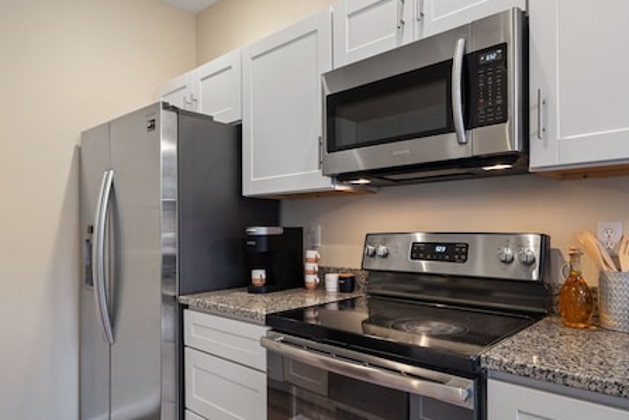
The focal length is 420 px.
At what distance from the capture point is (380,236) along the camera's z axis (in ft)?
6.21

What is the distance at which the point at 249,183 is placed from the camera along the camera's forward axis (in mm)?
2194

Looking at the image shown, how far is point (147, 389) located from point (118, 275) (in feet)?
1.88

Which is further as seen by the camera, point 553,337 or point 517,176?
point 517,176

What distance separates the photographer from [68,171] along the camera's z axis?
259cm

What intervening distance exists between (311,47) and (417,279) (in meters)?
1.12

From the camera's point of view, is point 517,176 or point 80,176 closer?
point 517,176

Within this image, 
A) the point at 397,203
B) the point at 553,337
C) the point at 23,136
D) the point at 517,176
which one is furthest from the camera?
the point at 23,136

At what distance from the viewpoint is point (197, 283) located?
2.03m

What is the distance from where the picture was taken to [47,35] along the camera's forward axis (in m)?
2.57

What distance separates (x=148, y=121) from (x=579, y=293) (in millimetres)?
1872

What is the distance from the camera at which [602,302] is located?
1.23m

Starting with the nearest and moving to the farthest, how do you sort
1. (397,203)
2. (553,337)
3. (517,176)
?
(553,337) < (517,176) < (397,203)

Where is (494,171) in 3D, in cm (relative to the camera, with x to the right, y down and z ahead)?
(67, -14, 154)

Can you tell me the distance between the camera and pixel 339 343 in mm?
1278

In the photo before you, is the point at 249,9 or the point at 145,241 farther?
the point at 249,9

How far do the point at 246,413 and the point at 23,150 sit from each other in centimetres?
192

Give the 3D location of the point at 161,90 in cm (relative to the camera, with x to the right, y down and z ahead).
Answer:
(-100, -78, 292)

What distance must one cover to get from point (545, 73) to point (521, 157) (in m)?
0.25

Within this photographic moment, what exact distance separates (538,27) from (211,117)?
155 centimetres

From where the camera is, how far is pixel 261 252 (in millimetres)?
2102

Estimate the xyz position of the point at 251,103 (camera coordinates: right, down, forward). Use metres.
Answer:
(-0.31, -0.53, 2.20)

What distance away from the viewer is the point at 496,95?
1.29 metres
